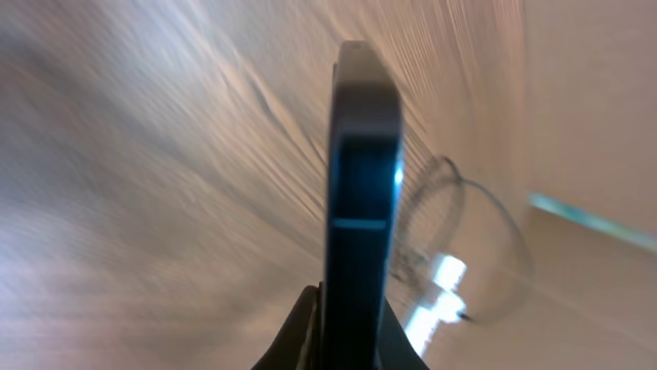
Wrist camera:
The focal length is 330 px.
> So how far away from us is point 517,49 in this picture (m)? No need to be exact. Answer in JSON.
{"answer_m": 0.52}
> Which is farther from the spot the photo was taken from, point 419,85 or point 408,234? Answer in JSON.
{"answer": "point 408,234"}
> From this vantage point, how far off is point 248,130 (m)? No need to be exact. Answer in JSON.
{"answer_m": 0.25}
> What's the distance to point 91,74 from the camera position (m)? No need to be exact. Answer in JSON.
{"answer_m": 0.17}
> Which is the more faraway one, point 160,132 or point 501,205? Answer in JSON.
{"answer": "point 501,205"}
